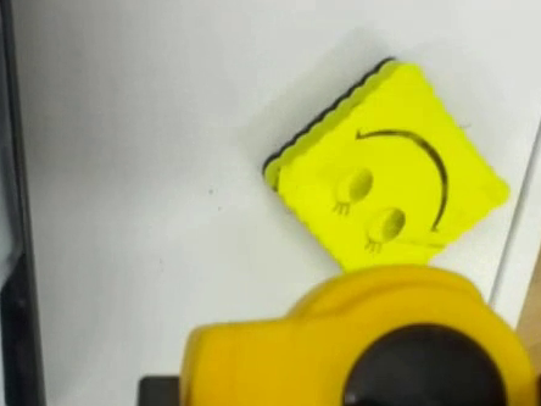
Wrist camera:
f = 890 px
Q1. Which way should the camera turn, right or left, for the smiley eraser to still be visible after whatever is at the centre of the current view has left the frame?
A1. right

Q2. Which side of the photo is the smiley eraser on, right or left?
A2. right

